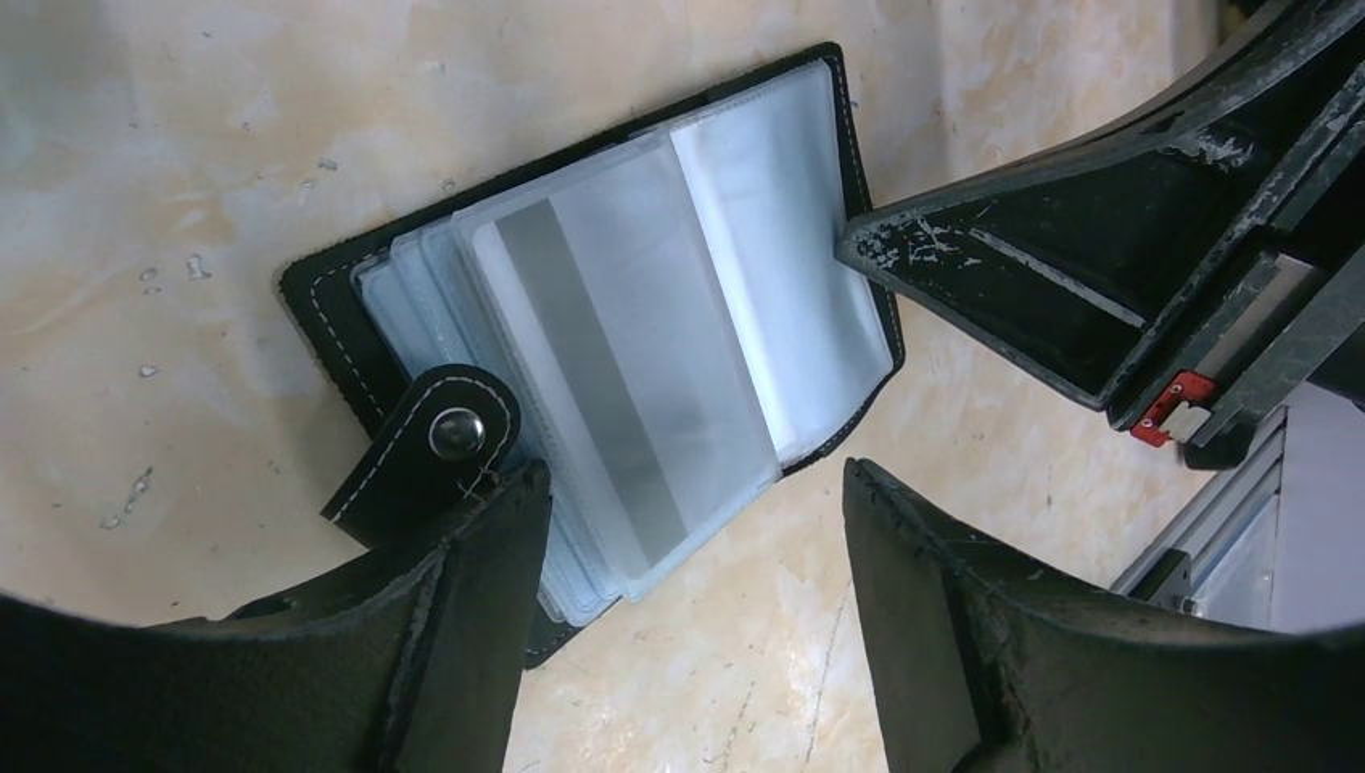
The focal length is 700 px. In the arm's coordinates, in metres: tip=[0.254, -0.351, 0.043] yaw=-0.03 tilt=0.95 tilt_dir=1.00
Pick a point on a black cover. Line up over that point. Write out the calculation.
Black cover: pixel (353, 353)
Where the gripper would land: (652, 463)
Error right in the picture ≈ -0.061 m
Error up in the picture ≈ 0.026 m
Picture right, in the arm's axes = (cos(yaw), sin(yaw)) = (cos(-0.03), sin(-0.03)) = (1.000, -0.030)
Picture up, in the arm's axes = (-sin(yaw), cos(yaw)) = (0.030, 1.000)
Move = error right × picture right + error up × picture up = -0.061 × (1.000, -0.030) + 0.026 × (0.030, 1.000) = (-0.060, 0.028) m
Target = tip + move = (0.254, -0.351) + (-0.060, 0.028) = (0.194, -0.323) m
Distance to move = √((-0.060)² + 0.028²) = 0.066 m
Lined up already (within 0.02 m)? 0.066 ≥ 0.02, so no
